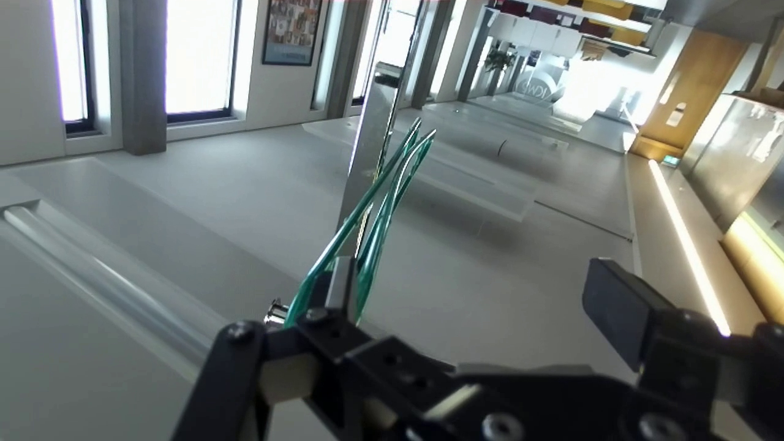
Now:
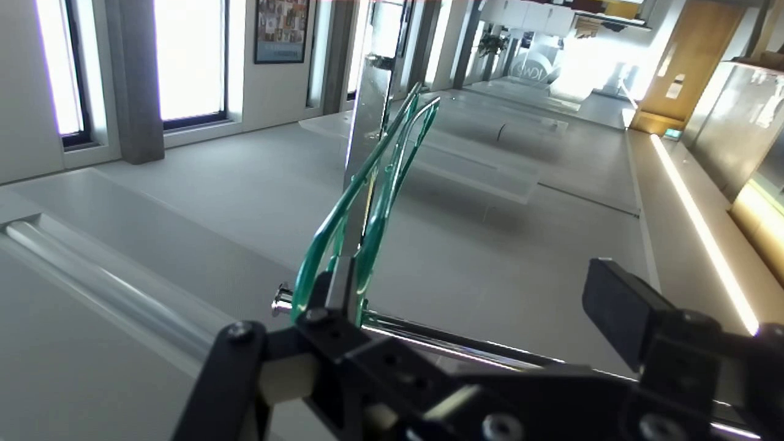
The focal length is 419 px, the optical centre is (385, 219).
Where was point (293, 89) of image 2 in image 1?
[299, 91]
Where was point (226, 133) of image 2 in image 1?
[230, 130]
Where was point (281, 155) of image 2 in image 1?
[282, 156]
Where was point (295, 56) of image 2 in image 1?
[303, 58]
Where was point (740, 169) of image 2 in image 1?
[735, 201]
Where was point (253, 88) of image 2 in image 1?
[259, 88]
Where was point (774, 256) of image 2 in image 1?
[762, 289]
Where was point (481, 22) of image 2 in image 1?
[489, 38]
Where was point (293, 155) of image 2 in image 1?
[294, 157]
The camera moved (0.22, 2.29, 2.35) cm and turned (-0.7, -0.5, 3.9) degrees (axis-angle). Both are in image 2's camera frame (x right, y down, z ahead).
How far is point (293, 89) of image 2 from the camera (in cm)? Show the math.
In image 1: (299, 91)
Lens distortion: small
Without the rotation = (299, 91) rotated by (0.7, 0.5, -3.9) degrees = (294, 92)
Parallax in y = 92 − 89 = 3 px, too small to triangulate
Depth ≈ 535.7 cm
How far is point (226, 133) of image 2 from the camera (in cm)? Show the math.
In image 1: (230, 130)
Lens distortion: small
Without the rotation = (230, 130) rotated by (0.7, 0.5, -3.9) degrees = (228, 136)
Parallax in y = 136 − 133 = 3 px, too small to triangulate
Depth ≈ 464.9 cm
